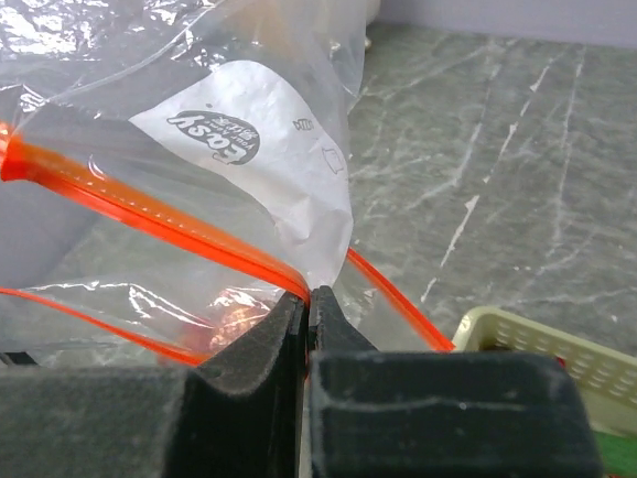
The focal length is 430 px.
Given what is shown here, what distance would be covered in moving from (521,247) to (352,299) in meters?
0.183

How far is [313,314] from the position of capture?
0.371 ft

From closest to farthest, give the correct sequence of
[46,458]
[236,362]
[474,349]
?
[46,458] < [236,362] < [474,349]

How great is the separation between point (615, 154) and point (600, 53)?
168 mm

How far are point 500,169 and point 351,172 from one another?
181 millimetres

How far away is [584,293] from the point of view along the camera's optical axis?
15.61 inches

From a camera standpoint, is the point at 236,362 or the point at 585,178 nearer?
the point at 236,362

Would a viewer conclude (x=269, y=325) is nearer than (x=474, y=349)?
Yes

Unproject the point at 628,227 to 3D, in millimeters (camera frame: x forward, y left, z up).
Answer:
(415, -305, 11)

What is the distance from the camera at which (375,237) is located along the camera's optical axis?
1.640 feet

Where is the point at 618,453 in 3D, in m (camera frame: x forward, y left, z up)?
(0.296, -0.212, -0.151)

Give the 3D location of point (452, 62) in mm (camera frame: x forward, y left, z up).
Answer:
(611, -191, 252)

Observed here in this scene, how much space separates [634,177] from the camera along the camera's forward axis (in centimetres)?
44.0

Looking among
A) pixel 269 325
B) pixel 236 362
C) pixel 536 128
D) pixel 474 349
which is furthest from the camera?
pixel 536 128

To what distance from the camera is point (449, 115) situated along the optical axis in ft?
1.842

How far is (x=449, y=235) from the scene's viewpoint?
47.1 centimetres

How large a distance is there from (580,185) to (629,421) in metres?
0.238

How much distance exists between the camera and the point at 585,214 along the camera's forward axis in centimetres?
43.6

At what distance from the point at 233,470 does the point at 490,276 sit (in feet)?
1.417

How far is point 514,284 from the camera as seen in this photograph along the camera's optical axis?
42.1 centimetres

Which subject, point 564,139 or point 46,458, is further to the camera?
point 564,139

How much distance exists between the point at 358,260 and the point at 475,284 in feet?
0.408

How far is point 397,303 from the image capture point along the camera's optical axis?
17.56 inches
